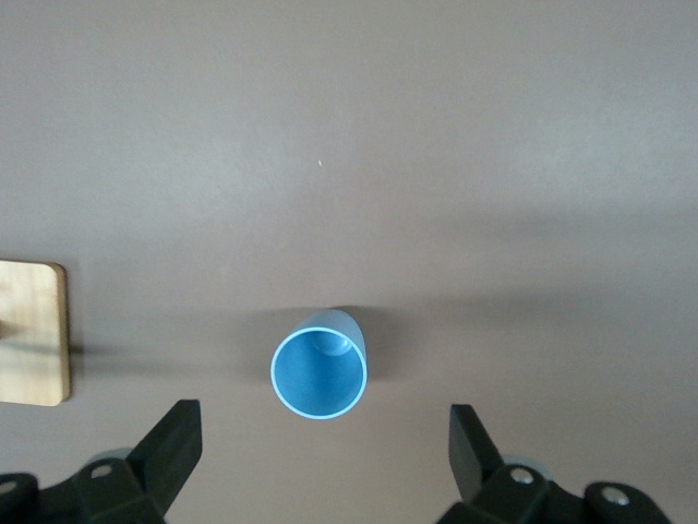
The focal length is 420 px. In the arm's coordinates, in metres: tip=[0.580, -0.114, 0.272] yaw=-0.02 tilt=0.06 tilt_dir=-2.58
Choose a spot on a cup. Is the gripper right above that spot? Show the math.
Cup: pixel (319, 362)
Spot straight below the gripper: (356, 293)
Gap right in the picture ≈ -0.040 m
Gap up in the picture ≈ -0.070 m
Picture right, in the arm's axes = (cos(yaw), sin(yaw)) = (cos(-0.02), sin(-0.02)) = (1.000, -0.020)
Picture up, in the arm's axes = (-sin(yaw), cos(yaw)) = (0.020, 1.000)
Move = gap right * picture right + gap up * picture up = -0.040 * (1.000, -0.020) + (-0.070) * (0.020, 1.000) = (-0.041, -0.069) m
Target = tip + move = (0.580, -0.114) + (-0.041, -0.069) = (0.539, -0.183) m
Length of the move = sqrt((-0.041)^2 + (-0.069)^2) = 0.080 m
Lined up (within 0.02 m)? 0.080 >= 0.02, so no
